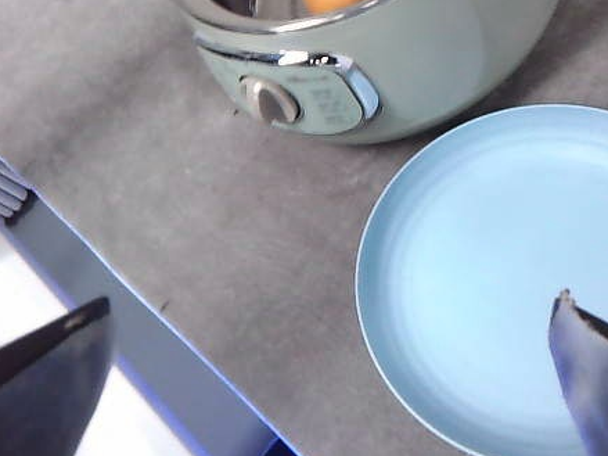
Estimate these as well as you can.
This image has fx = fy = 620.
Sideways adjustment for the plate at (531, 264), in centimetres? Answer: 11.1 cm right.
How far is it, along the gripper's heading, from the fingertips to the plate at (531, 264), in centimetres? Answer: About 19.8 cm.
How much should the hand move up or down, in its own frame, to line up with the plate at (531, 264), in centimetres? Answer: 9.2 cm down.
